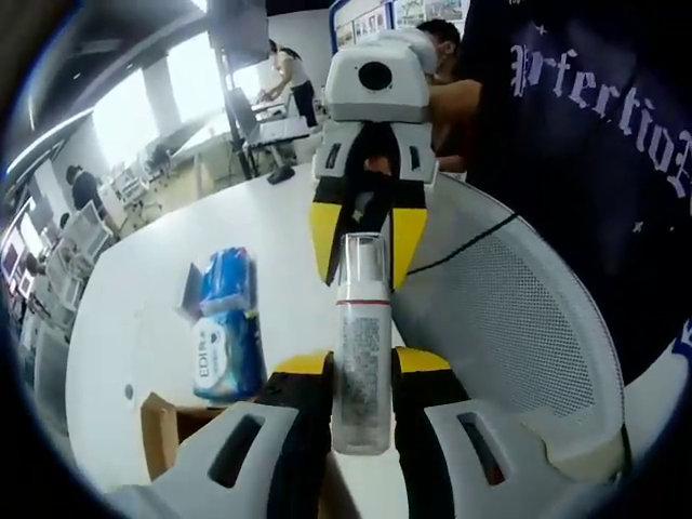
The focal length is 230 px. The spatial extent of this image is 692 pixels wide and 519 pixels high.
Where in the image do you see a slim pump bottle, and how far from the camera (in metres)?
(362, 357), 0.097 metres

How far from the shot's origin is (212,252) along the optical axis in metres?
0.50

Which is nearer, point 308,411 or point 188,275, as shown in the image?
point 308,411

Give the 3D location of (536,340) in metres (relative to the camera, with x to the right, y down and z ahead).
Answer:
(0.194, 0.096, 0.174)

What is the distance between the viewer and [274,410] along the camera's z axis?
0.188ft

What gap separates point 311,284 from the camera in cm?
41.4

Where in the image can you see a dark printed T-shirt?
[606,130]

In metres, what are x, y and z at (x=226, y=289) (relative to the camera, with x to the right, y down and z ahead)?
(-0.224, 0.068, 0.348)

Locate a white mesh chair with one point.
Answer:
(519, 314)

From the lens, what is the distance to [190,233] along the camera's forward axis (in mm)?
569

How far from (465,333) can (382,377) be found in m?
0.23

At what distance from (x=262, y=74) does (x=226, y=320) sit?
4784 mm

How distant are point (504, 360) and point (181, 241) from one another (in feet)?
2.63

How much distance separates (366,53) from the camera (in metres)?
0.11

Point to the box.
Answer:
(160,433)

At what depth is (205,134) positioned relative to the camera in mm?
1764

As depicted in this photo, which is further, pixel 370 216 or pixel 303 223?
pixel 303 223

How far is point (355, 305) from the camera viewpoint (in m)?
0.11

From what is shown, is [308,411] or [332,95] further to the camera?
[332,95]

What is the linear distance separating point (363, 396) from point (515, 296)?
21.3 centimetres

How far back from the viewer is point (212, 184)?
87.69 inches
